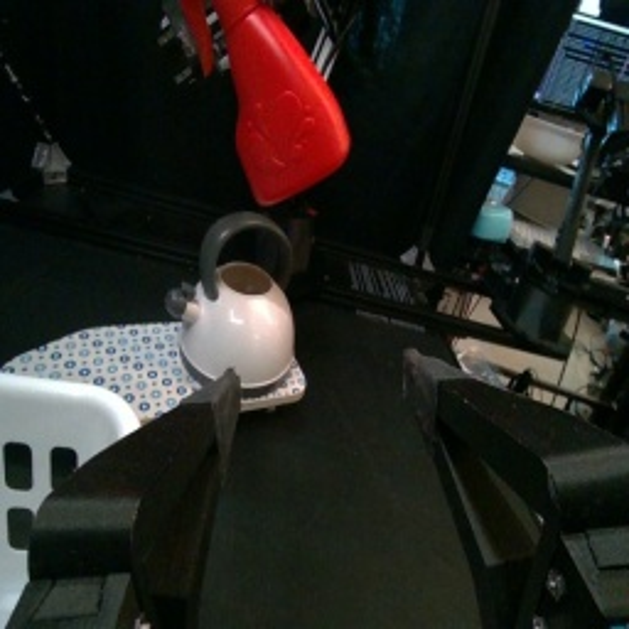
Prompt: is the point at (374, 509) nearer to camera compared to the point at (428, 111)
a: Yes b: No
Response: a

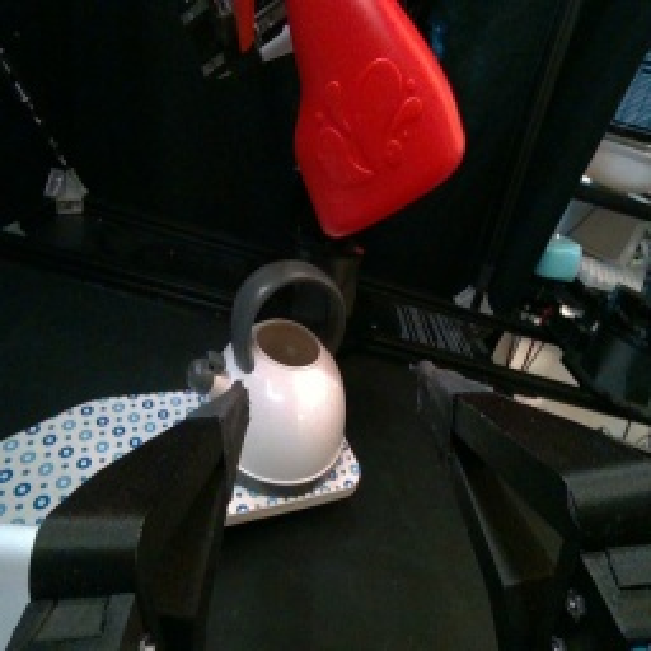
Prompt: is the point at (133, 306) nearer to camera compared to the point at (413, 280)
a: No b: Yes
Response: b

